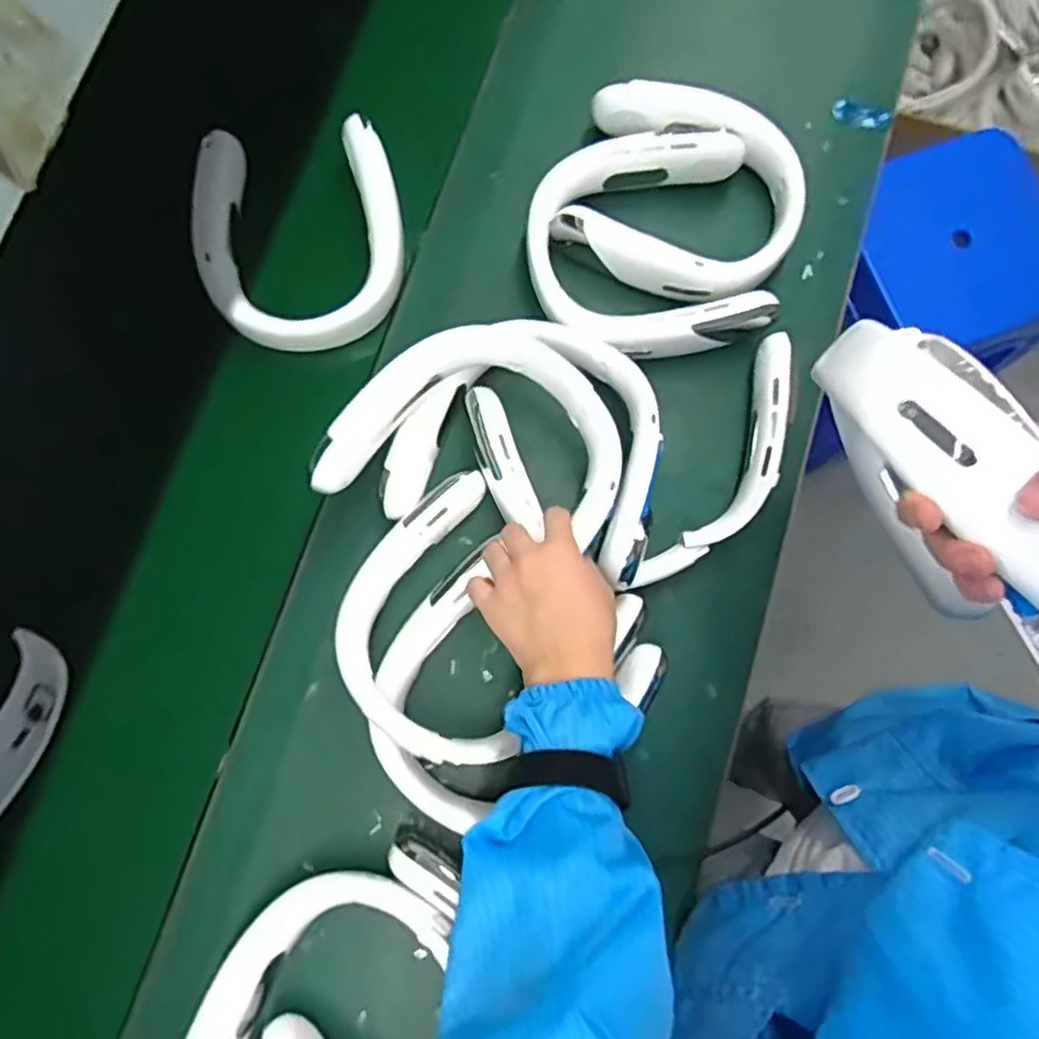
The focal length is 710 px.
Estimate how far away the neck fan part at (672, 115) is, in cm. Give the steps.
Edge pixels: (567, 213), (805, 211)
Physical span ≈ 21.2 cm
Span in pixels = √((805 − 567)² + (213 − 211)²) = 238 px
Distance = focal length × physical span ÷ span in pixels = 710 × 21.2 ÷ 238 = 63.2 cm
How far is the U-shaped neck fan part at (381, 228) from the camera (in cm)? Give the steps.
Edge pixels: (350, 115), (350, 344)
Physical span ≈ 20.5 cm
Span in pixels = 344 − 115 = 229 px
Distance = focal length × physical span ÷ span in pixels = 710 × 20.5 ÷ 229 = 63.6 cm
